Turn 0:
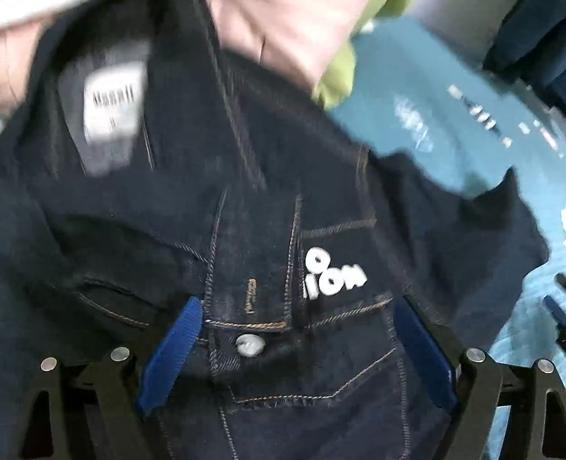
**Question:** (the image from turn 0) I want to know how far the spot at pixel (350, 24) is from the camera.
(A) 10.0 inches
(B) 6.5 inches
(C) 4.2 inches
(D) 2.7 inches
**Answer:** (B)

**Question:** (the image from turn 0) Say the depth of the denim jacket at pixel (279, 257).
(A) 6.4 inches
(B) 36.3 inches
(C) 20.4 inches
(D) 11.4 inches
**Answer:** (A)

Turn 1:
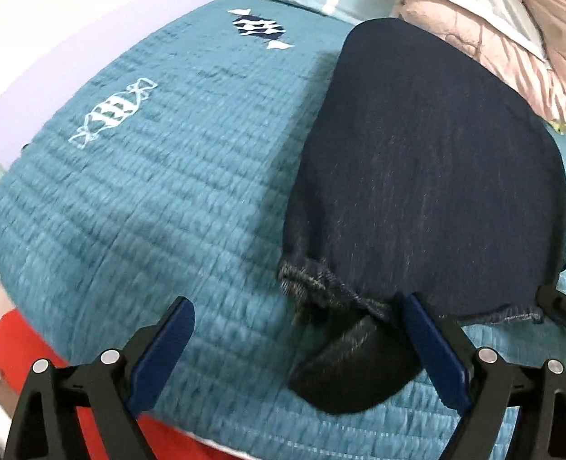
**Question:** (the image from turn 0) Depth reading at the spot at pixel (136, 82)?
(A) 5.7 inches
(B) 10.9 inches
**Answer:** (A)

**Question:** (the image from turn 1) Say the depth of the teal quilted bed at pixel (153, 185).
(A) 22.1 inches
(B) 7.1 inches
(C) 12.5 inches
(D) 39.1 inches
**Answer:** (B)

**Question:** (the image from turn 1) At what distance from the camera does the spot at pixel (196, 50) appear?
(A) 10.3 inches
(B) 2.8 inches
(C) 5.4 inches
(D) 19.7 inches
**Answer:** (A)

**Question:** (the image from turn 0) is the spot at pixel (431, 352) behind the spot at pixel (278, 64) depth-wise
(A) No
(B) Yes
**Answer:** (A)

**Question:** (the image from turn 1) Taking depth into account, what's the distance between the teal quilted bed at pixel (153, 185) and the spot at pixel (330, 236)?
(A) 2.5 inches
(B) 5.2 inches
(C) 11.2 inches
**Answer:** (B)

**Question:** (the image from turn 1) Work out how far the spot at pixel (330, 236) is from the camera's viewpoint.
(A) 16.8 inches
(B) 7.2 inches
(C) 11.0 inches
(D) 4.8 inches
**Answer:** (D)

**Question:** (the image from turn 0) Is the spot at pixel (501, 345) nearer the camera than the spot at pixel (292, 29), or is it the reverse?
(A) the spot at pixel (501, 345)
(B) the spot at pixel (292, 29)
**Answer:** (B)

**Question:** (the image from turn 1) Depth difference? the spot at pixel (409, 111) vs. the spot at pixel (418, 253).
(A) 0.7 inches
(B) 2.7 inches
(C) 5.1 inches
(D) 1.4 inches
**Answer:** (D)

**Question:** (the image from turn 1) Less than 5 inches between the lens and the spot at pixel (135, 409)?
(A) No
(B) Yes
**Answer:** (B)

